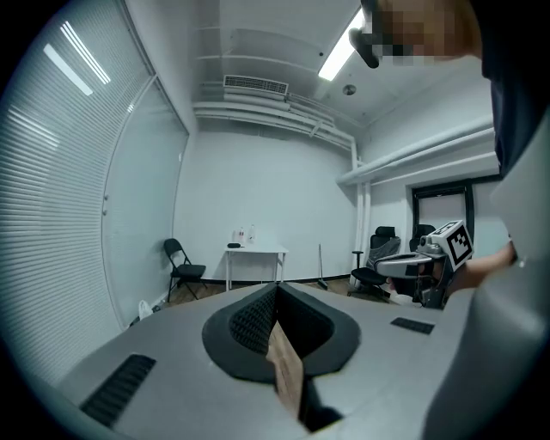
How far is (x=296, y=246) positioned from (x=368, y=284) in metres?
1.428

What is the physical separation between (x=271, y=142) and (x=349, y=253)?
110.73 inches

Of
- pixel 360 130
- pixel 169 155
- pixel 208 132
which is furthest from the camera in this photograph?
pixel 360 130

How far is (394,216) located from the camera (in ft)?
5.670

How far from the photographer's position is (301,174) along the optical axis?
2.358 meters

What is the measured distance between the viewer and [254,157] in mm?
2159

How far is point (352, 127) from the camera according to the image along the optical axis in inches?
91.47

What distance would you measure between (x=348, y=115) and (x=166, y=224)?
384.1 centimetres

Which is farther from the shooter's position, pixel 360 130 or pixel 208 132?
pixel 360 130

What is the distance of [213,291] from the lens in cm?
173.5

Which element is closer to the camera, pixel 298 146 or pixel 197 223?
pixel 197 223

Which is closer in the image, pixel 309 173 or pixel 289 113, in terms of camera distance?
pixel 289 113

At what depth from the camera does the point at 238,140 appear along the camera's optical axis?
2103mm

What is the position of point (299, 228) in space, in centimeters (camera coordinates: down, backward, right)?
(16.4, -232.0, 40.9)

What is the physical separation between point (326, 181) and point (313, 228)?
3.254 ft

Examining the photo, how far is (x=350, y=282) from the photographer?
89.59 inches

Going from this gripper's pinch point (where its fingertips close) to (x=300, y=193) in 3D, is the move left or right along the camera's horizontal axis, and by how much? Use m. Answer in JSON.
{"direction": "right", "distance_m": 0.424}

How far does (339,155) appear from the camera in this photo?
2624 millimetres

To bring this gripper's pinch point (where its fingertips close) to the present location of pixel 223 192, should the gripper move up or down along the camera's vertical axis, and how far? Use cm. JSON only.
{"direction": "up", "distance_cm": 49.8}

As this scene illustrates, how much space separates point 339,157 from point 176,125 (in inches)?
121.23

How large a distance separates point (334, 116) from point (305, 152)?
0.998 metres

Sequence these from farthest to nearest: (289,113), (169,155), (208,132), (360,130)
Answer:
(360,130), (208,132), (289,113), (169,155)

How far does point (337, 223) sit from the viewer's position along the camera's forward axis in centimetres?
253.8

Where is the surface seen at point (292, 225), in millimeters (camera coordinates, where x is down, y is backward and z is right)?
(115, -2287, 280)

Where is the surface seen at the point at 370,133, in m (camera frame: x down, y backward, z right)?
(-1.757, -2.031, 1.926)

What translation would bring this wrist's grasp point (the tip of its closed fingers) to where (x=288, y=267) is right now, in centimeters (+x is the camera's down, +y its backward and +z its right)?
(83.0, -215.5, 20.0)

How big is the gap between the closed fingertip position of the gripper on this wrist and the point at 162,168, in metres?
1.907
